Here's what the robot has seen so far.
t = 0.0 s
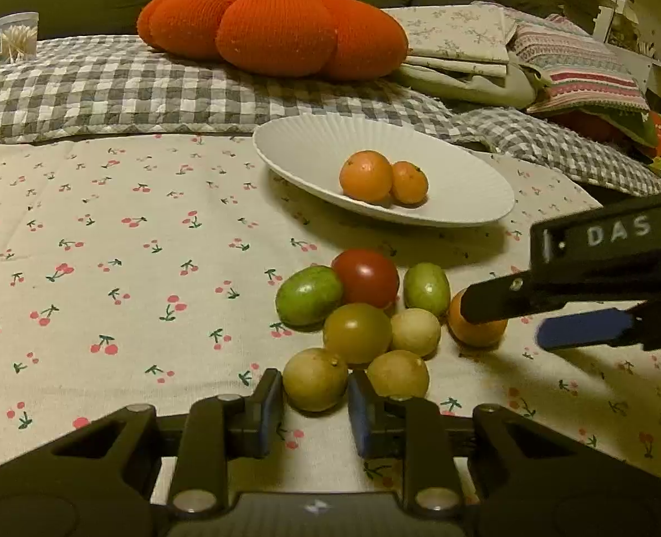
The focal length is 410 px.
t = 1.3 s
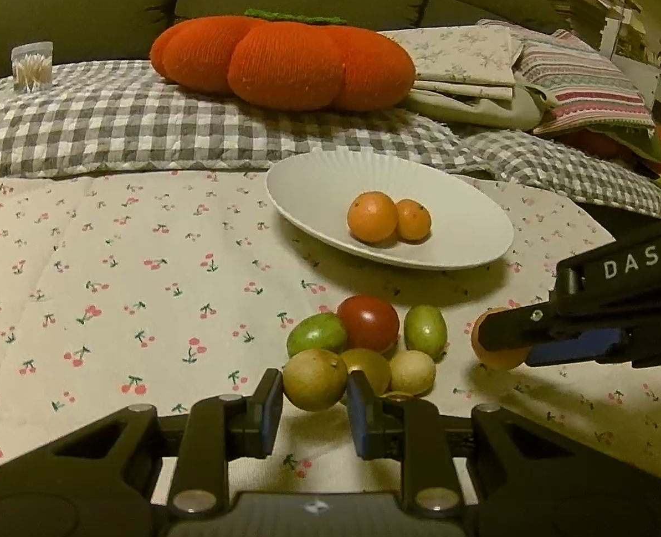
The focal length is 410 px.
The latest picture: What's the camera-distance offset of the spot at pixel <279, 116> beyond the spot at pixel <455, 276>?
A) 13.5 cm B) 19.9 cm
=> A
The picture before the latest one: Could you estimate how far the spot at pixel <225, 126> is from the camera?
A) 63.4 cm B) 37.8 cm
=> B
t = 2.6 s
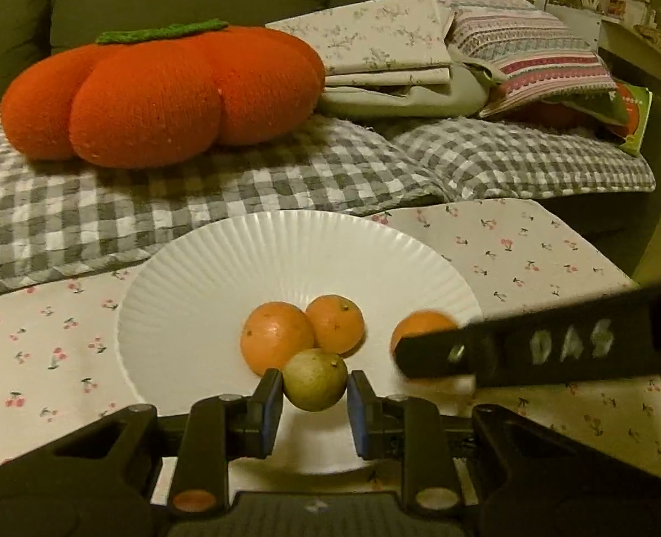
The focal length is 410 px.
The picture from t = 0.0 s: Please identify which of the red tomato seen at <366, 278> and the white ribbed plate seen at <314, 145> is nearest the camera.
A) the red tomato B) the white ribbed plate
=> A
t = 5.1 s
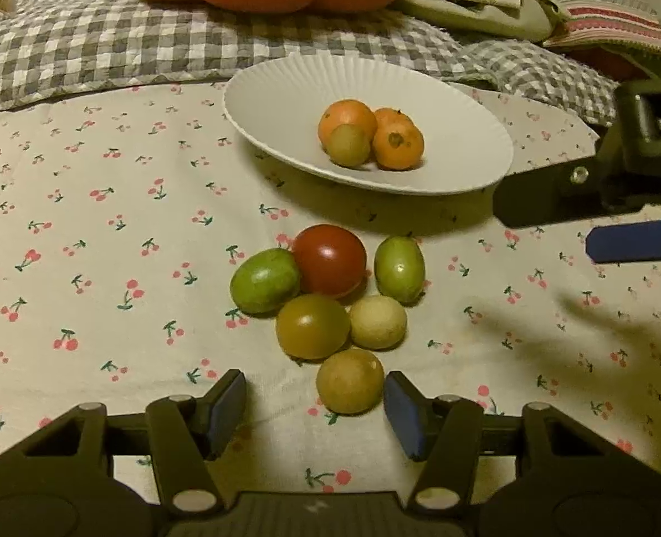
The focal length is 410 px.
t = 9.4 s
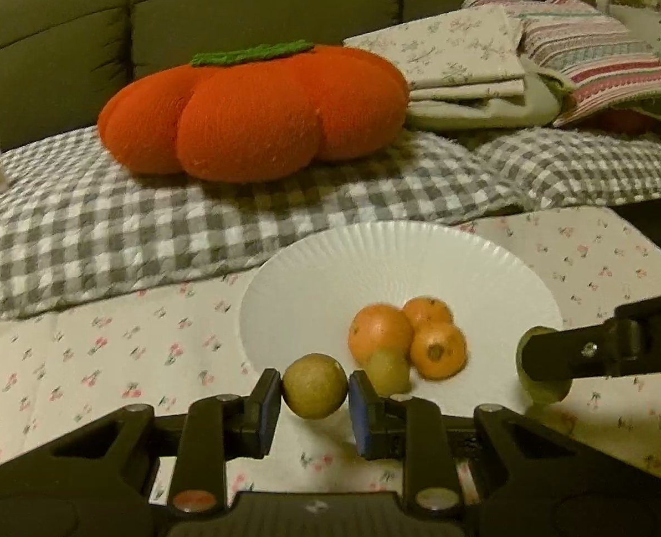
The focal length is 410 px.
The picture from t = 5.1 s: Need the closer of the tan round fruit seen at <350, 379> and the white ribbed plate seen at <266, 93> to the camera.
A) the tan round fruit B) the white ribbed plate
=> A
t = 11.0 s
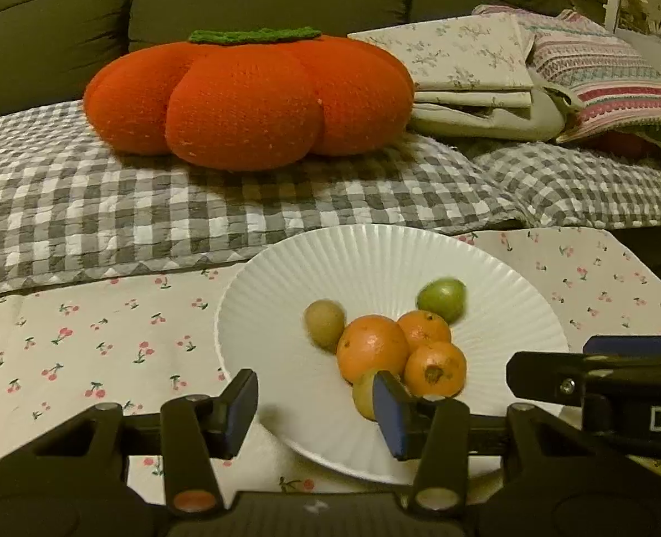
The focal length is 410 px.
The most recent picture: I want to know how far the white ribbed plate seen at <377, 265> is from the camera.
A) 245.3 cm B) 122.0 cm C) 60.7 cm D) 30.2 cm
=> D
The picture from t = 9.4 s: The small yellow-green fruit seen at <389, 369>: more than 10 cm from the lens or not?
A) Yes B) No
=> A
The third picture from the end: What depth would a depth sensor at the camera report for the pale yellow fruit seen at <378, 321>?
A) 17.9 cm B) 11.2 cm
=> A
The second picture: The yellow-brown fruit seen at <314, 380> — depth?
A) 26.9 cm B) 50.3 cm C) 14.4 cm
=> C
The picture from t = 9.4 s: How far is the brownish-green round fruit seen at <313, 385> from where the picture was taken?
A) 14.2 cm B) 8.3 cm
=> A
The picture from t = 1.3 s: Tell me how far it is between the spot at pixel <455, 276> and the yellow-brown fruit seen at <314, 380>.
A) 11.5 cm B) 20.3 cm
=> B
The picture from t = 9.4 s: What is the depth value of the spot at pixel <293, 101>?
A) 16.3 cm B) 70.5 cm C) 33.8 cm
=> C
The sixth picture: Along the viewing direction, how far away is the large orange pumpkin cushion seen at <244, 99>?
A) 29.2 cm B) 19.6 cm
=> A
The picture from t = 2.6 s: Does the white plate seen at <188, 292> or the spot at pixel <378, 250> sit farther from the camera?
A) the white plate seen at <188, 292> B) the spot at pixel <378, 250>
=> B
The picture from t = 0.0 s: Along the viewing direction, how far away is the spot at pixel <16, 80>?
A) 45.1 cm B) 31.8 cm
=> B
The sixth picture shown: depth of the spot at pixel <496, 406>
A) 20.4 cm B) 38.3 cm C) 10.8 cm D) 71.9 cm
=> A
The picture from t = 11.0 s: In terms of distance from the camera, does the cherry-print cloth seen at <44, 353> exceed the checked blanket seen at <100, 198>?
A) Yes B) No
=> B
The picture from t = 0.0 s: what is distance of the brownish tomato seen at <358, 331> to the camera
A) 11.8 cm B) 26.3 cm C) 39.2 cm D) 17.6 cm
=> D
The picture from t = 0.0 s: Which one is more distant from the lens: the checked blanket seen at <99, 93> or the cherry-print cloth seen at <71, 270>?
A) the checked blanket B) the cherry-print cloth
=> A
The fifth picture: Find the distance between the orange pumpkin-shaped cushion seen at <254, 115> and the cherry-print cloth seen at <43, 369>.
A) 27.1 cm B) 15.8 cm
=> A
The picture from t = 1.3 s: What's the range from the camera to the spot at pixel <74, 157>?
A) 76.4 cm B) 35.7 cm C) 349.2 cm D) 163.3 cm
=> B
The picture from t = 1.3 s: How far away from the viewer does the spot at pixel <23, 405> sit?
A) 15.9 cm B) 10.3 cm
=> A
